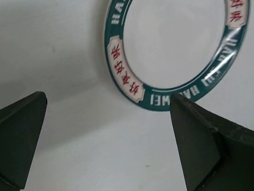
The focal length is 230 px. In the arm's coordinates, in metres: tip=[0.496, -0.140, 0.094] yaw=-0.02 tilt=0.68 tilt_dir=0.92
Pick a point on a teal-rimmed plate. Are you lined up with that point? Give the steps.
Teal-rimmed plate: pixel (176, 19)
Spot straight below the gripper: (76, 65)
Gap right in the image ≈ 0.110 m
Gap up in the image ≈ 0.037 m
Image right, in the arm's axes = (cos(yaw), sin(yaw)) = (cos(-0.02), sin(-0.02)) = (1.000, -0.020)
Image up, in the arm's axes = (-sin(yaw), cos(yaw)) = (0.020, 1.000)
Move = gap right × image right + gap up × image up = 0.110 × (1.000, -0.020) + 0.037 × (0.020, 1.000) = (0.111, 0.035) m
New position = tip + move = (0.496, -0.140) + (0.111, 0.035) = (0.607, -0.105) m
Distance to move = √(0.111² + 0.035²) = 0.116 m
Lined up (within 0.02 m)? 0.116 ≥ 0.02, so no
